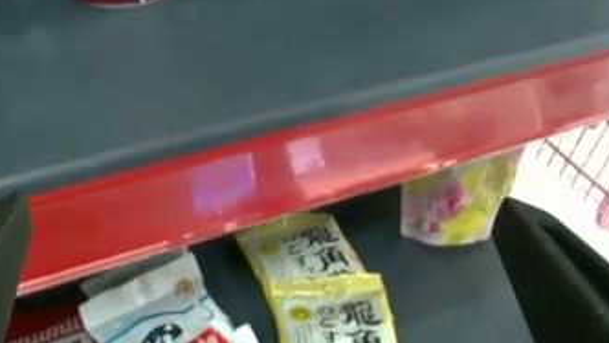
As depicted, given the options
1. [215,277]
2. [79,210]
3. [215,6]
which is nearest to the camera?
[79,210]

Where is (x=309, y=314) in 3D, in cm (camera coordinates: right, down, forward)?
(0.5, 16.5, 68.6)

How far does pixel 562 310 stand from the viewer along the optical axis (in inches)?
4.28

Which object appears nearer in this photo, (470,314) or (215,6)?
(215,6)

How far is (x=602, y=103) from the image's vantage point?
369 millimetres

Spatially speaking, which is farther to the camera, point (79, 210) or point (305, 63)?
point (305, 63)

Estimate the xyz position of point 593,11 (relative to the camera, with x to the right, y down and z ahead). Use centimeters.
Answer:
(16.3, -8.9, 38.3)

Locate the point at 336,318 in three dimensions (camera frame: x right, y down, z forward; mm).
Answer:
(36, 169, 685)

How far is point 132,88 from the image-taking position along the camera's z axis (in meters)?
0.30

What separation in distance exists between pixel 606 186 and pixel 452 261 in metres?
0.20

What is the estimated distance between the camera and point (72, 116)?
28.4 centimetres

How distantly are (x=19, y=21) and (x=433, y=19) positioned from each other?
24.6 cm

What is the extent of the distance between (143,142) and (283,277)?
0.48 metres

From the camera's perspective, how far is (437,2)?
38.7 centimetres

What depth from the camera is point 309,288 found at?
71.6 centimetres

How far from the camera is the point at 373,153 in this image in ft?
1.00

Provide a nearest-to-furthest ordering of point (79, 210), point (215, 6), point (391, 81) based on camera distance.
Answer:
point (79, 210), point (391, 81), point (215, 6)

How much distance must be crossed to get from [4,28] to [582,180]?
699mm

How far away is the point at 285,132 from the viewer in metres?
0.28

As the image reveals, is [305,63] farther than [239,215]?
Yes

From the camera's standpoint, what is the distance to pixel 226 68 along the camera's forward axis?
0.32 m

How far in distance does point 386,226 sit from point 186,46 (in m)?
0.54

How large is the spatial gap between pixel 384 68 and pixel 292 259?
18.06 inches
